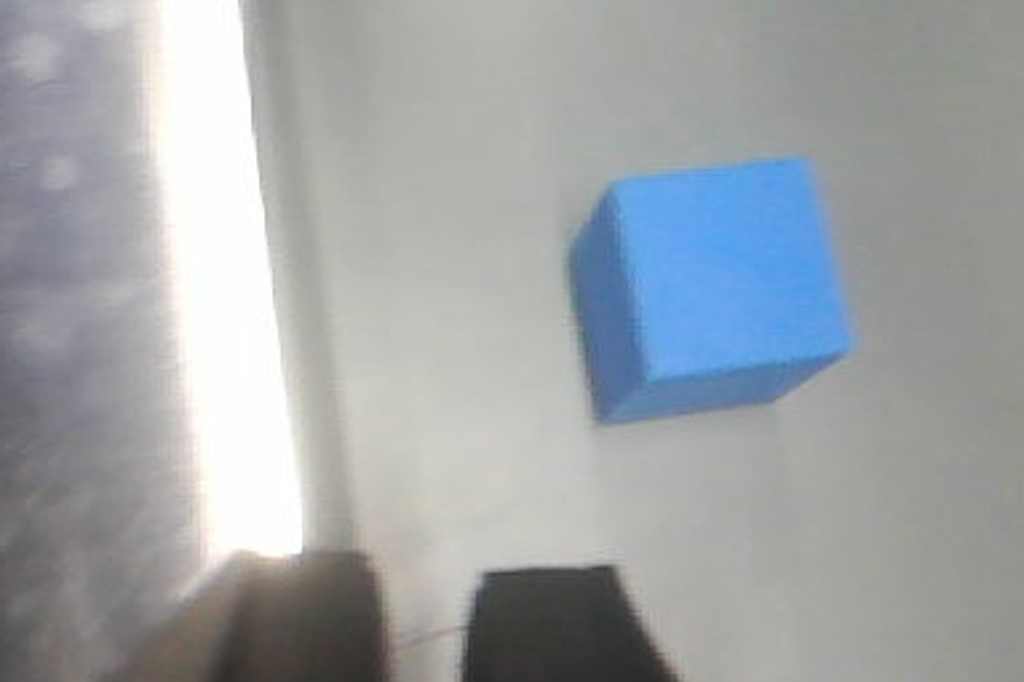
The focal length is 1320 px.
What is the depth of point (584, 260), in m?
0.238
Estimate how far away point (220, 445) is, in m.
0.235
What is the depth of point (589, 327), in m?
0.238
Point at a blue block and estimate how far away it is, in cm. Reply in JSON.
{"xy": [704, 274], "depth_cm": 21.2}
